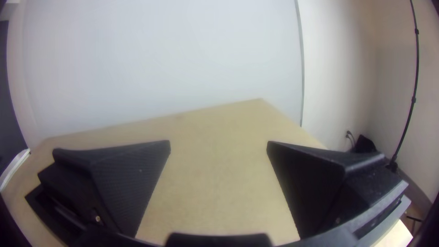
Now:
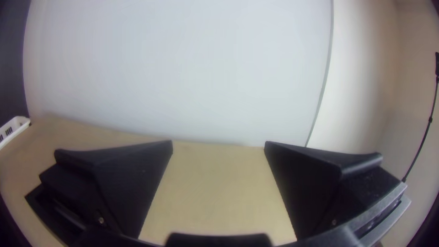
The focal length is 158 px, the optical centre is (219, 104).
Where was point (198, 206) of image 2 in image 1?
[198, 160]
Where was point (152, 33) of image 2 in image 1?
[123, 24]
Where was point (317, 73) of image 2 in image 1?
[289, 19]
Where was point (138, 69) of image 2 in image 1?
[118, 61]
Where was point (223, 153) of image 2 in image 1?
[217, 112]
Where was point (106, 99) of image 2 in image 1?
[95, 102]
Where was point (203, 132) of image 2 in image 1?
[195, 104]
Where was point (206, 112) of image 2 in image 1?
[192, 82]
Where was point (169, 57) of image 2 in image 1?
[143, 40]
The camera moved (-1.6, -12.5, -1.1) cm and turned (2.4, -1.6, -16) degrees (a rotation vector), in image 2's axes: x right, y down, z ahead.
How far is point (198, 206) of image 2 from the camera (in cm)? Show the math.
Same point in image 1: (198, 160)
Lens distortion: too large to triangulate
Depth by eye ≈ 30.8 cm
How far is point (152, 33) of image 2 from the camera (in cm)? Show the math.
Same point in image 1: (123, 24)
Lens distortion: too large to triangulate
Depth by eye ≈ 54.5 cm
